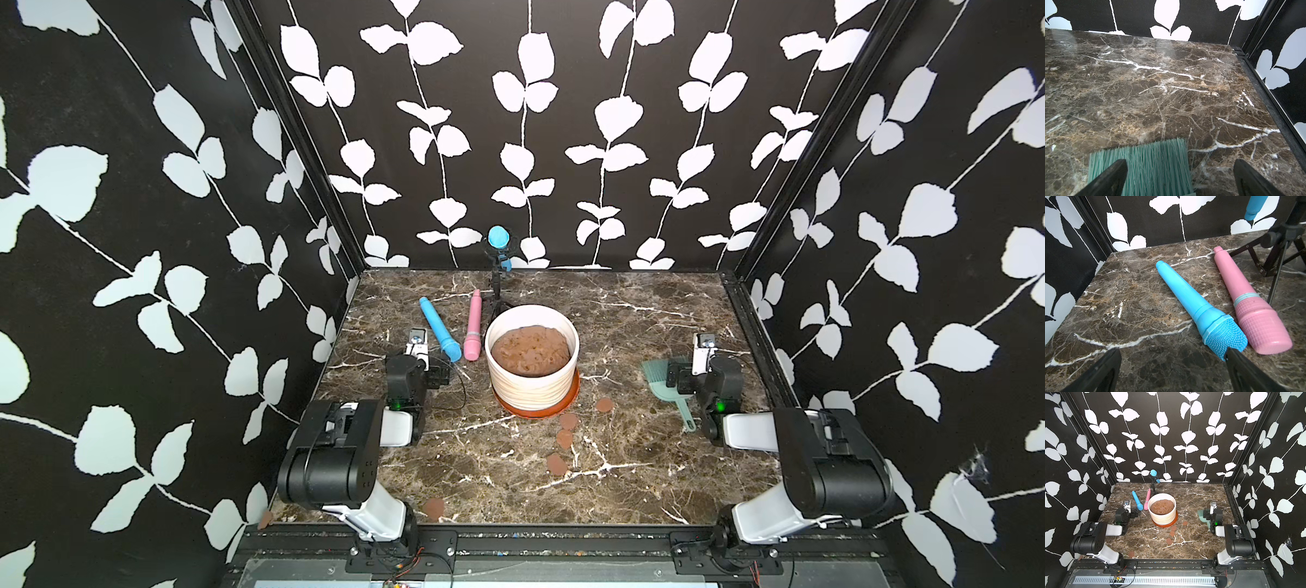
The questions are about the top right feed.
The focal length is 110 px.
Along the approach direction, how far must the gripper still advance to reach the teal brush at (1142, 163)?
~35 mm
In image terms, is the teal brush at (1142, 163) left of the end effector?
yes
